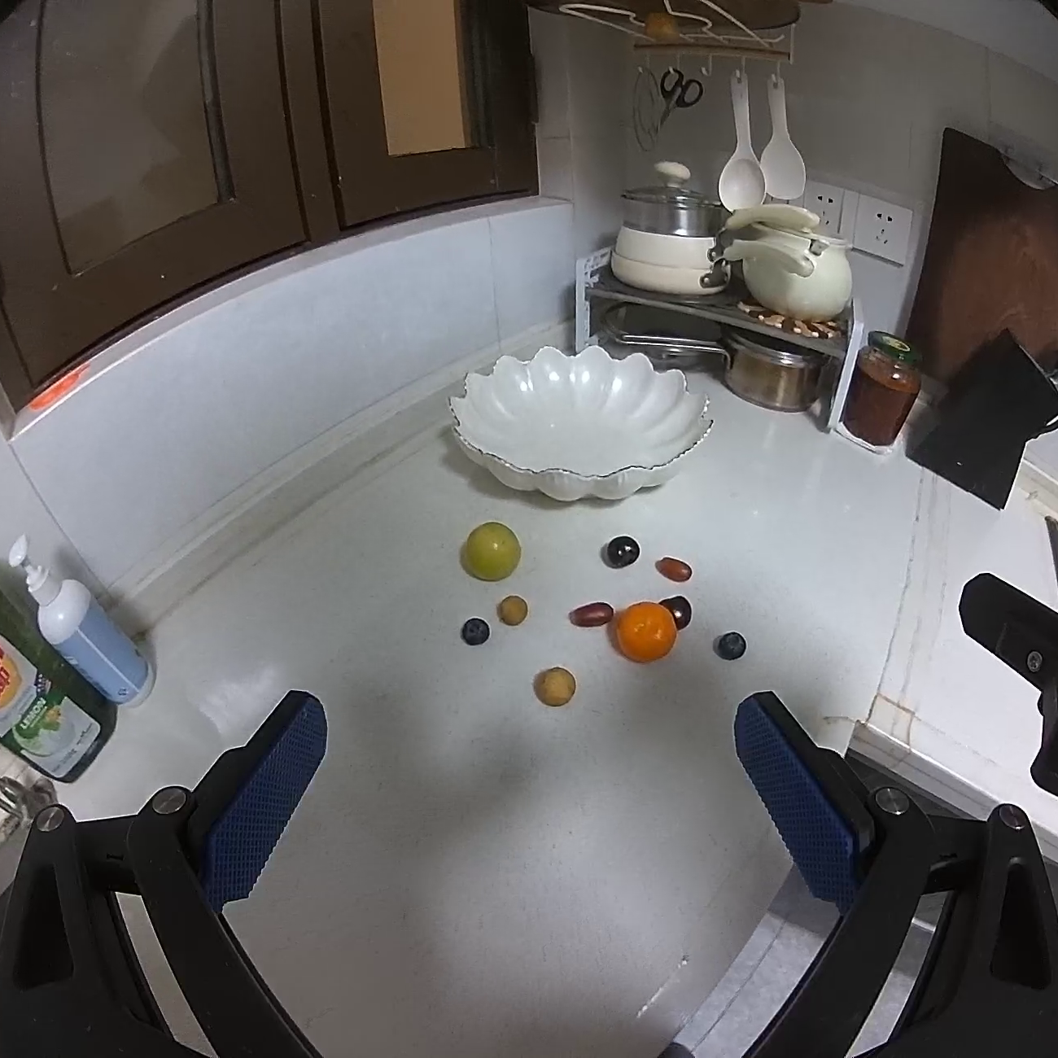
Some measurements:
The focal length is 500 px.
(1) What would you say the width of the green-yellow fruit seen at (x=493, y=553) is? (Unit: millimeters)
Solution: 47 millimeters.
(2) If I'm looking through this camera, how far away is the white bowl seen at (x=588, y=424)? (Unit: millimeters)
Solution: 591 millimeters.
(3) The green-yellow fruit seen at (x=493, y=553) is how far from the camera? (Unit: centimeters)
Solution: 41.1 centimeters.
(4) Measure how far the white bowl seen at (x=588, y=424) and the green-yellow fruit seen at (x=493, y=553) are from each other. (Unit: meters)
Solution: 0.258 meters.
